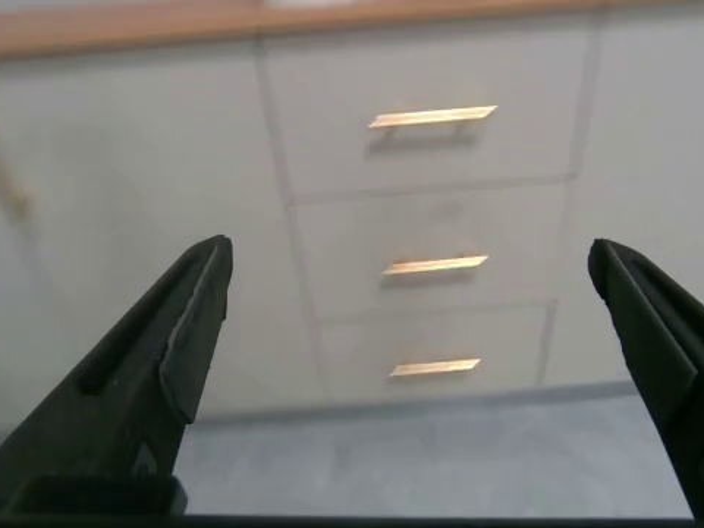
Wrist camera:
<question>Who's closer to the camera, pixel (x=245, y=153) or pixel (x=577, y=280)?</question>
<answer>pixel (x=245, y=153)</answer>
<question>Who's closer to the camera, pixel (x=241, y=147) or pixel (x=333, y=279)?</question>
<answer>pixel (x=241, y=147)</answer>
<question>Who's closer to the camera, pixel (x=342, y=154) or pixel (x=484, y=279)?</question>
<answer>pixel (x=342, y=154)</answer>
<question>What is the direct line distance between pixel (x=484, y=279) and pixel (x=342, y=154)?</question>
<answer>12 inches</answer>
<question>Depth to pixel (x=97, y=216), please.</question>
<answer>28 inches</answer>
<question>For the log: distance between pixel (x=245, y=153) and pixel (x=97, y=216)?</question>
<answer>10 inches</answer>
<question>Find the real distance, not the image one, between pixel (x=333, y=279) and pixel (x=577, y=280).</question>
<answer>15 inches</answer>
